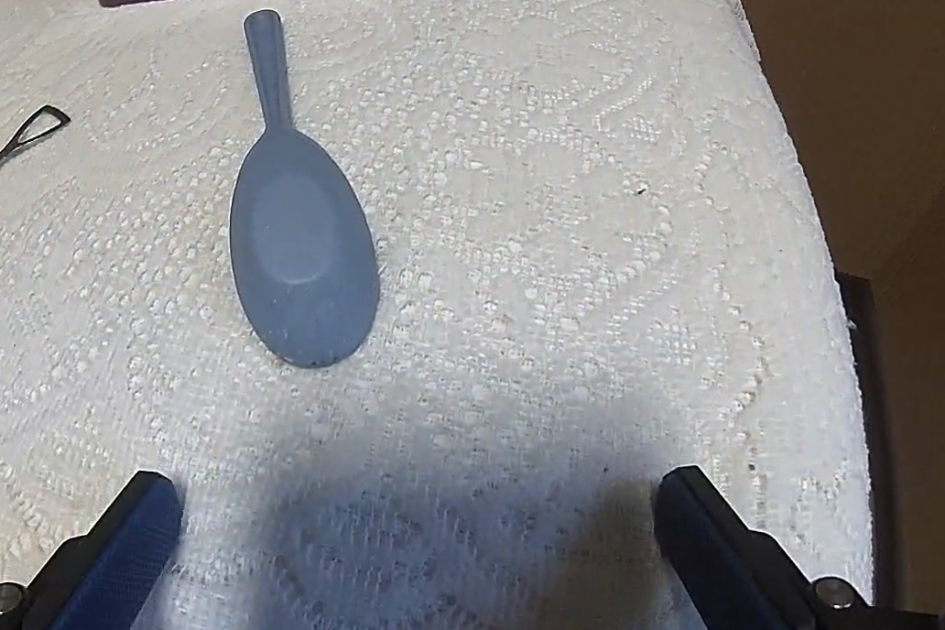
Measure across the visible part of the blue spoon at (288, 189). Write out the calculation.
Real size ≈ 2.8 cm
Endpoints: (233, 200), (345, 178)
Size in pixels = sqrt((345 - 233)^2 + (200 - 178)^2) = 114 px
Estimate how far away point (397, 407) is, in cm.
12.1
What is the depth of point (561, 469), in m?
0.113
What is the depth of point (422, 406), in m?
0.121
